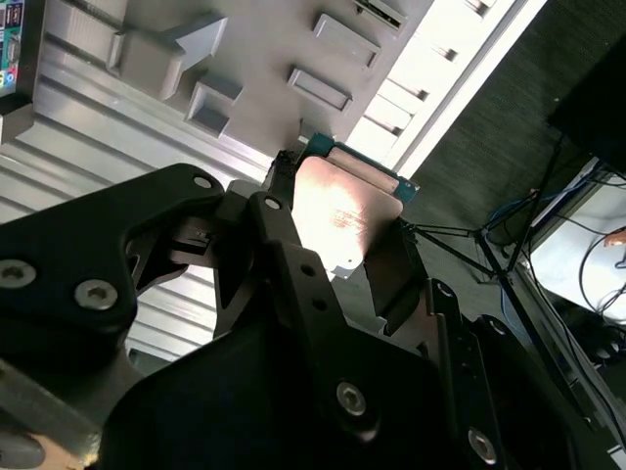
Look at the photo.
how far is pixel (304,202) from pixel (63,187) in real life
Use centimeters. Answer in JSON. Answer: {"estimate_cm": 38.9}
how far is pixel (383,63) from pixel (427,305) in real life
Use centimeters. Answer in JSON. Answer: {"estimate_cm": 28.2}
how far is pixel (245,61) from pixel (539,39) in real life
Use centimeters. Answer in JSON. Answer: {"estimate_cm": 107.5}
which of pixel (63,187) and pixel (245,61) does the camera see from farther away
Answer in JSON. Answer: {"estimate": "pixel (63,187)"}
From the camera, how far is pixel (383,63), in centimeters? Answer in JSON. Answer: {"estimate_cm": 33.2}
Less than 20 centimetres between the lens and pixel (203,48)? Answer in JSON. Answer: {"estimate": false}
